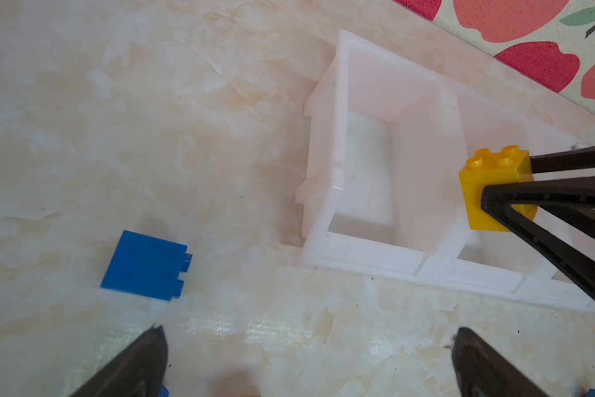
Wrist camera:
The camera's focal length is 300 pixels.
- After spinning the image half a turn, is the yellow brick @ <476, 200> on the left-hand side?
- yes
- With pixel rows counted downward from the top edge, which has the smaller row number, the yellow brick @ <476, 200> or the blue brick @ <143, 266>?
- the yellow brick
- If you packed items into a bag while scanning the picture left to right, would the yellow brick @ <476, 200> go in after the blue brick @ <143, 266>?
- yes
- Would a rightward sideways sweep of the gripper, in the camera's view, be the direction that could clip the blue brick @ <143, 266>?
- no
